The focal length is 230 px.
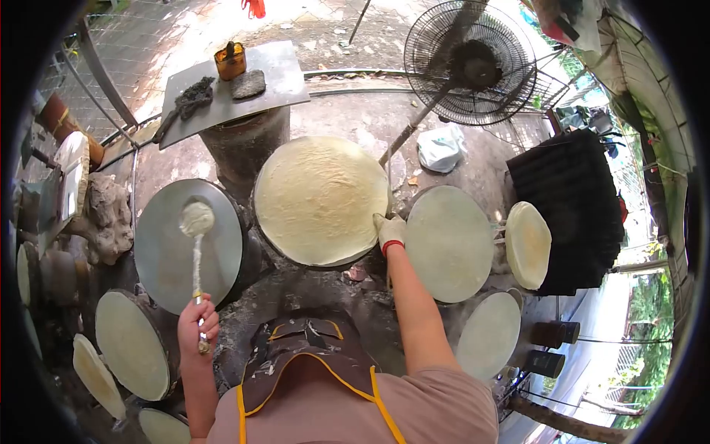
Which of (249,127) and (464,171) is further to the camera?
(464,171)

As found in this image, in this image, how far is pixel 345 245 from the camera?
1.978 ft

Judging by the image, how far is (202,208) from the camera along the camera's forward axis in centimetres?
41.9

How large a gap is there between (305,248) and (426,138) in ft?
5.09

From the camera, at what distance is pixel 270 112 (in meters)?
0.57

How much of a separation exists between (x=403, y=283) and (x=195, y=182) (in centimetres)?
61.9

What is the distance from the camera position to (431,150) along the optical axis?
1.67 m

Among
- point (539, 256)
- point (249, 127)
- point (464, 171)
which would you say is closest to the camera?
point (249, 127)

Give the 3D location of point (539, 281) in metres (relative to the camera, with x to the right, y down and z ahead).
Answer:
(0.842, 0.258, 0.775)

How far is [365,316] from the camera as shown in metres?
1.43

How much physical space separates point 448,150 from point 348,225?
4.751 ft

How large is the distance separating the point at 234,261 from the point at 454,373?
0.54 meters

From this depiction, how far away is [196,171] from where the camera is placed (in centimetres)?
125.4

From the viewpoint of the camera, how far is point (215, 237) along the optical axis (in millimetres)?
506

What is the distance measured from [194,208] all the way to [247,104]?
12.88 inches

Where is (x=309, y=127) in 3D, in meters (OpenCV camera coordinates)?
(-0.345, -0.719, 1.536)

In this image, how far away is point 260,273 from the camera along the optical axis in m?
0.97

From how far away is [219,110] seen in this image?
0.50m

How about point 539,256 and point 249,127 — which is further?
point 539,256

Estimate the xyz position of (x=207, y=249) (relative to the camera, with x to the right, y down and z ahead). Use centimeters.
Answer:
(-38.5, 6.2, 49.1)

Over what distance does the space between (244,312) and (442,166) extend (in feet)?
5.77

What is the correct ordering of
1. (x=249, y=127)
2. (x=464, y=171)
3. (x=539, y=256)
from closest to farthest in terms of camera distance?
(x=249, y=127), (x=539, y=256), (x=464, y=171)
